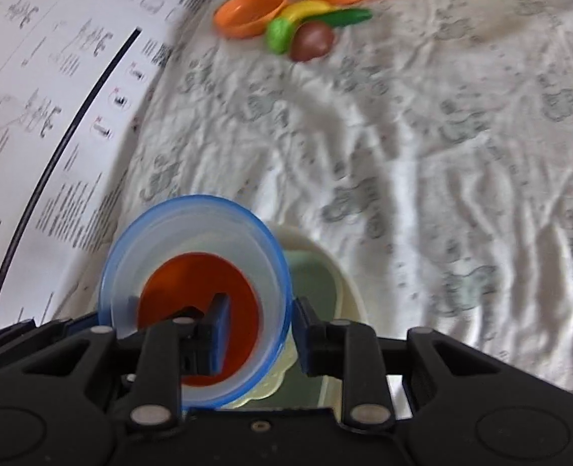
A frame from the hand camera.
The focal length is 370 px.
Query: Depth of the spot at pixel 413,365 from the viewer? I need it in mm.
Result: approx. 83 mm
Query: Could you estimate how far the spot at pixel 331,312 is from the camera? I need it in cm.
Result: approx. 23 cm
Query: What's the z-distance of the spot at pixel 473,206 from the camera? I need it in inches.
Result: approx. 9 in
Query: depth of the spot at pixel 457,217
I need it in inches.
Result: approx. 10 in
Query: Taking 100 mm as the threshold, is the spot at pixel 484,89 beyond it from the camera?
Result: yes
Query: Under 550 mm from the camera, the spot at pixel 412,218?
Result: yes
